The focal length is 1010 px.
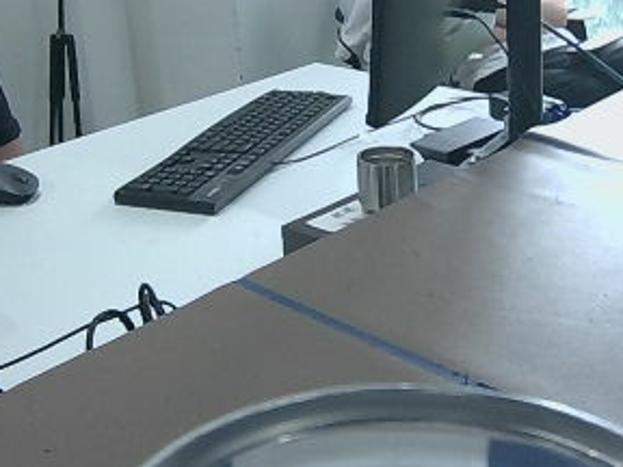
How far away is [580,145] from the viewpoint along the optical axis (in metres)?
1.027

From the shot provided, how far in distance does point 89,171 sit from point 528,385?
0.807 meters

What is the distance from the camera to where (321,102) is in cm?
146.2

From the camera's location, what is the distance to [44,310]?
957 mm

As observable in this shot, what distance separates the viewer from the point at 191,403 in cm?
63.5

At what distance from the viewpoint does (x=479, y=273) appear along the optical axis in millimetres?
774

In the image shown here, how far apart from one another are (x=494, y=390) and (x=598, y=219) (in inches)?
11.15

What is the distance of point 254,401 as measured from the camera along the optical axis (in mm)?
631

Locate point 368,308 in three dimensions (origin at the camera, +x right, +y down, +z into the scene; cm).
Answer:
(4.2, 5.4, 73.7)

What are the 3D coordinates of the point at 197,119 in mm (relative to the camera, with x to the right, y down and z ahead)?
(-168, -168, 1481)

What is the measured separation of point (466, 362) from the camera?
2.169 ft

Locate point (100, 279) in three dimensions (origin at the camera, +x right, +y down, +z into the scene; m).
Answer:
(-0.209, 0.045, 1.009)

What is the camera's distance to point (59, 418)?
24.78 inches

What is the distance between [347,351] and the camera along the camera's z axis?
0.681 metres

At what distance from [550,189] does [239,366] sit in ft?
1.283
